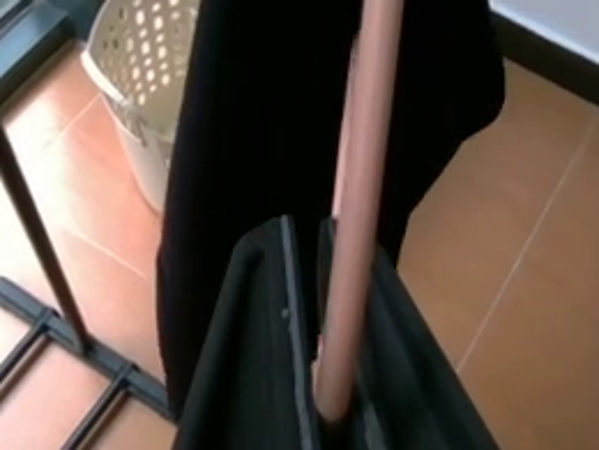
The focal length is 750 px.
1. Camera-to-point (74,372) range, in feet? Number only.
3.8
2. How far does point (40,155) lie from the point of view of this shot, in feet? Number only.
4.5
3. Depth estimate for point (14,68), please. I need it in feet. Number only.
4.5
4. What depth would a depth sensor at the camera report for point (427,257), in feet? Number only.
4.5
5. Give the depth of point (478,372) relative to the camera. I need it in feet. Number only.
4.1
6. What's the as-the-crow-flies distance from point (40,155) to point (427,257), in feet? Number only.
2.4
7. how far apart point (478,372) and point (74,372)
I need it in feet. Number only.
2.2
